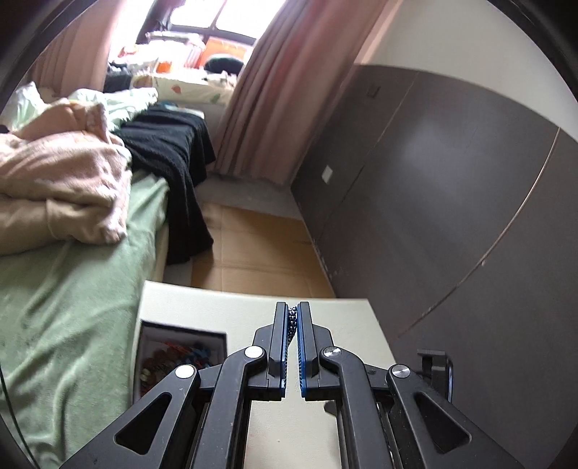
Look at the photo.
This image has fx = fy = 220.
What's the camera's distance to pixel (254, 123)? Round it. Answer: 125 cm.
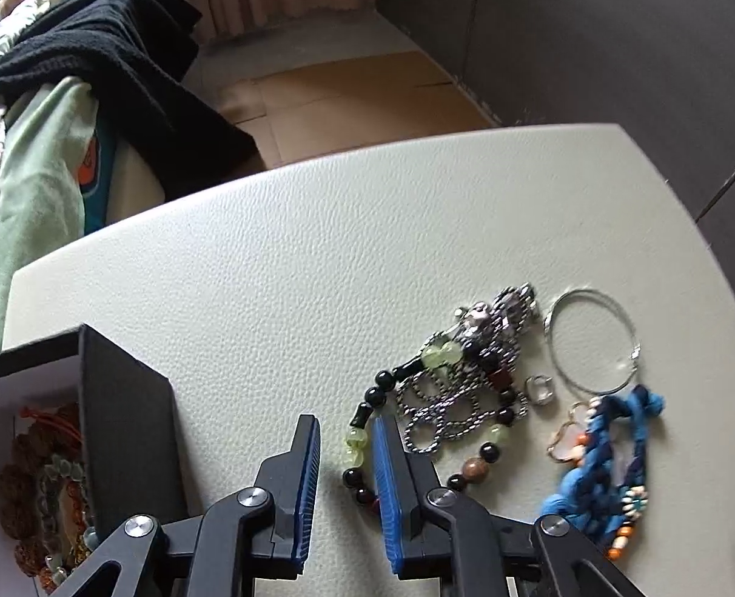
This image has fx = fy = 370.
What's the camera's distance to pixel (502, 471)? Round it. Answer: 12 cm.
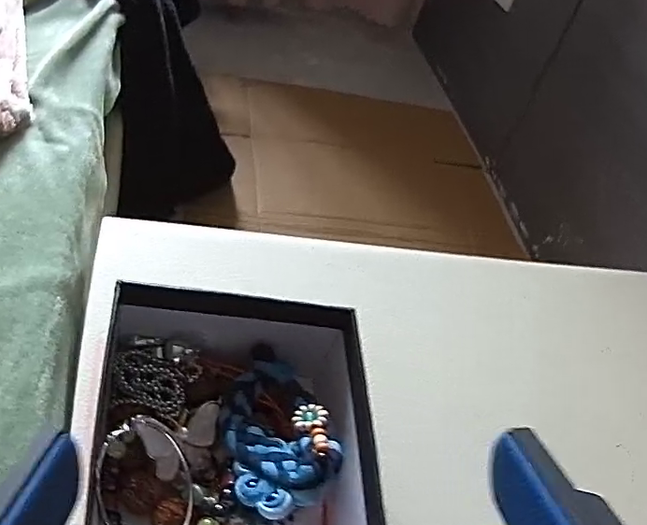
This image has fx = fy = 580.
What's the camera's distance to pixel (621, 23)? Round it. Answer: 87 cm.
